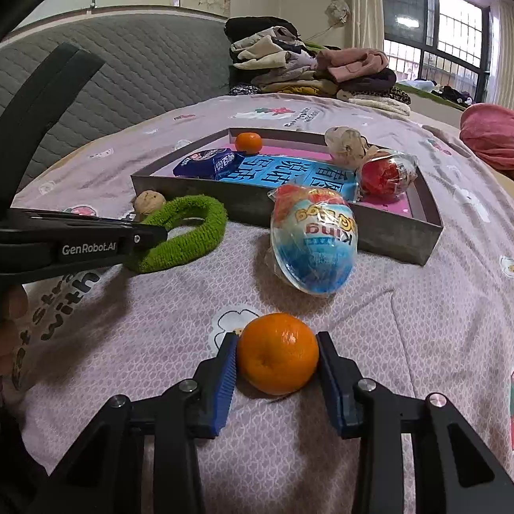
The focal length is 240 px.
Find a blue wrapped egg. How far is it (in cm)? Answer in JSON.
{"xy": [314, 245], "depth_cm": 11.8}
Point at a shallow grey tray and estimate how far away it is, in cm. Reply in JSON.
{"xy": [399, 233], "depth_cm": 15.9}
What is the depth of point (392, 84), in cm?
80.2
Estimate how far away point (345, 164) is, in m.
0.272
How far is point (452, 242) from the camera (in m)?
0.184
